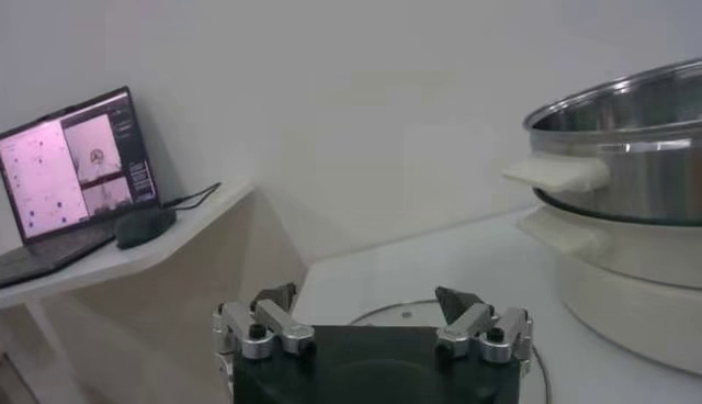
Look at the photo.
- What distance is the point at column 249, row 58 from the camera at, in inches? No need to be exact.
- ~27 inches.
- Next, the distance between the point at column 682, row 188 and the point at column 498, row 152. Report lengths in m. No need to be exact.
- ~0.44 metres.
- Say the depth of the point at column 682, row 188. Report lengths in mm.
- ~252 millimetres.
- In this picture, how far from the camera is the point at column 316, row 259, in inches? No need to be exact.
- ~31 inches.
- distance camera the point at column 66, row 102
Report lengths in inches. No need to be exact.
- ~30 inches.
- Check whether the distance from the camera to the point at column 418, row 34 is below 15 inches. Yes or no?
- No.
